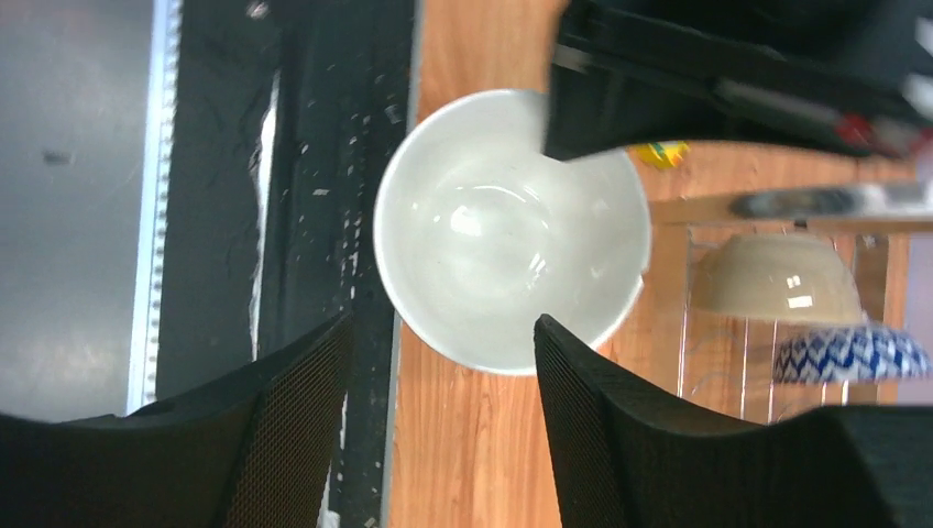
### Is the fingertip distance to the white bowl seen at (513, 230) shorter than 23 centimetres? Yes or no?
yes

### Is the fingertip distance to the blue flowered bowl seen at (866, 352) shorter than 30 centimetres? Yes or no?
no

